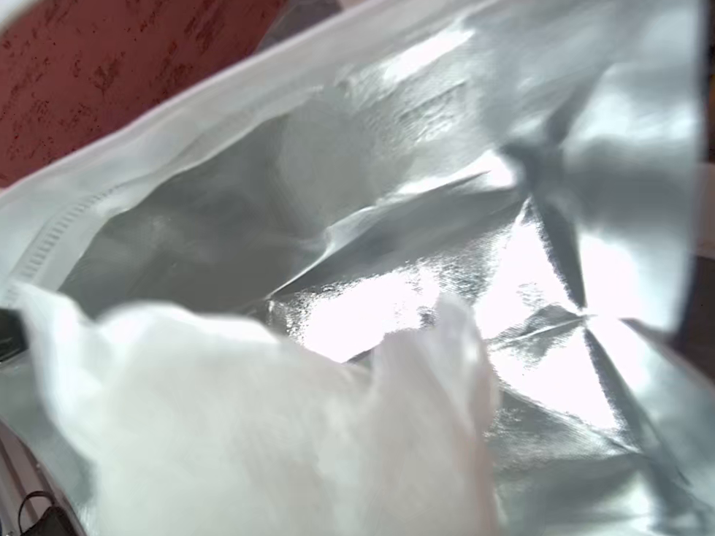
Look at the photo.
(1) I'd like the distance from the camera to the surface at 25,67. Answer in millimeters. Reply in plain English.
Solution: The range from the camera to the surface at 25,67 is 475 mm.
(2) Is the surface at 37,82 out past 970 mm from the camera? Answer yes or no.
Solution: No
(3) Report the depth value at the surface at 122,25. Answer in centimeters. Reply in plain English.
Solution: The surface at 122,25 appears at a camera distance of 54.5 cm.
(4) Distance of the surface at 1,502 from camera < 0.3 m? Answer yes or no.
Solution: No
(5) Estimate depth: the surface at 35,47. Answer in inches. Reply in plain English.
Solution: From the lens, the surface at 35,47 is about 18.8 in away.
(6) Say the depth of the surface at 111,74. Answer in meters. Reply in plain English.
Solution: From where the picture was taken, the surface at 111,74 is about 0.552 m away.
